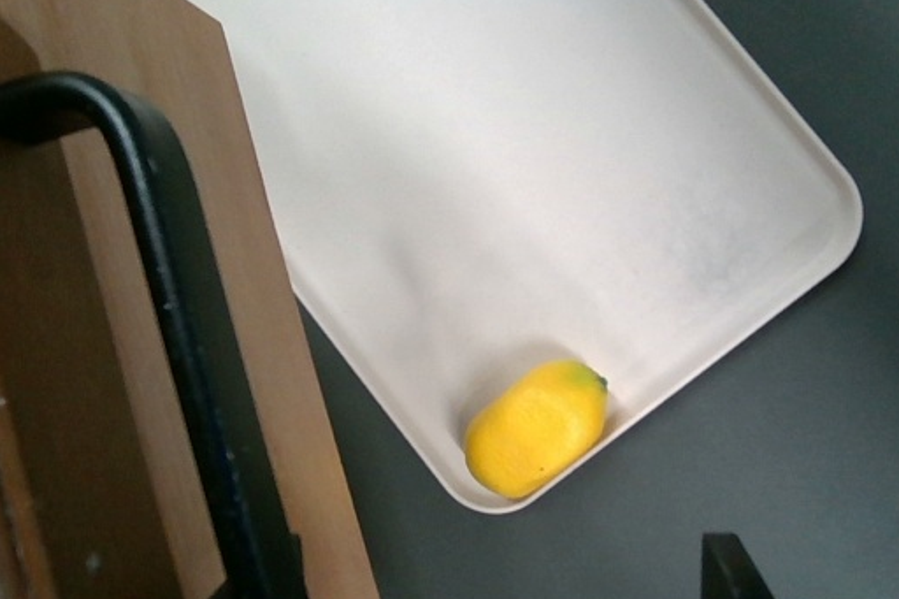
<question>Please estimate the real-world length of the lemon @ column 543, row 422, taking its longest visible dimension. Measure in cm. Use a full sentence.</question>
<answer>Judging from the image, the lemon @ column 543, row 422 is about 8.2 cm long.</answer>
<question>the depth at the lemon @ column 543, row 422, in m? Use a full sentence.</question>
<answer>The lemon @ column 543, row 422 sits 0.335 m from the camera.</answer>
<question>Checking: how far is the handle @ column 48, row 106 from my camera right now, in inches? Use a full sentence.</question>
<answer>Along the camera's viewing axis, the handle @ column 48, row 106 is 4.5 in out.</answer>
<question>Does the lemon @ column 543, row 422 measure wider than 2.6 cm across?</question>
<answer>yes</answer>
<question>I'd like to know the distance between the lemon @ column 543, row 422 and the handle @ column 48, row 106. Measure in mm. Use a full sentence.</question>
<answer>Taking depth into account, the lemon @ column 543, row 422 and the handle @ column 48, row 106 are 253 mm apart.</answer>
